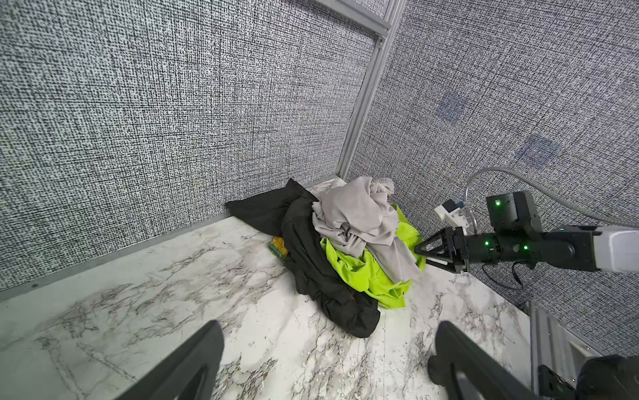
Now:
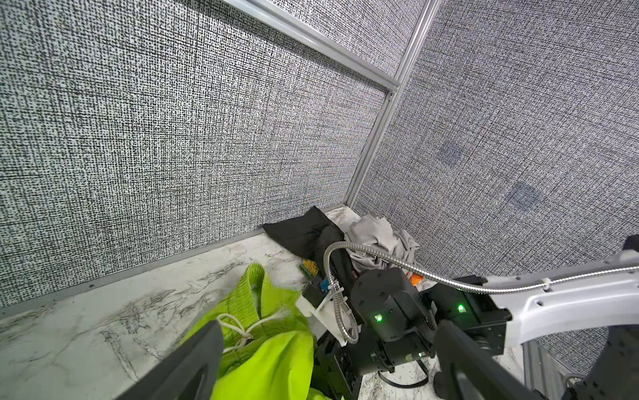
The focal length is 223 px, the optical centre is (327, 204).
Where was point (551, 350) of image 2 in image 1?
[562, 319]
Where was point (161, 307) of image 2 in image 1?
[114, 304]
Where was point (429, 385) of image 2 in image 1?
[423, 369]
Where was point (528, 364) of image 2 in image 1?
[535, 336]
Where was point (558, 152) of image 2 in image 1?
[584, 93]
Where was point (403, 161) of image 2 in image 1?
[398, 121]
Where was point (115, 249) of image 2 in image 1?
[57, 243]
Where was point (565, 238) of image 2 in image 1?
[586, 197]
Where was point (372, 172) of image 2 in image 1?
[364, 137]
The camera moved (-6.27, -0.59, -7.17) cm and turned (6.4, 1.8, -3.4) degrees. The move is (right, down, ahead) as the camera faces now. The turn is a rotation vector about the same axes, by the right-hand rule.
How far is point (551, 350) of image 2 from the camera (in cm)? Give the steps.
In image 1: (562, 319)
Lens distortion: small, but non-square pixels can throw off triangulation
Estimated depth ≈ 66.4 cm
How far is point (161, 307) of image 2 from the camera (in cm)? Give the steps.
In image 1: (114, 304)
Lens distortion: small, but non-square pixels can throw off triangulation
Estimated depth ≈ 39.5 cm
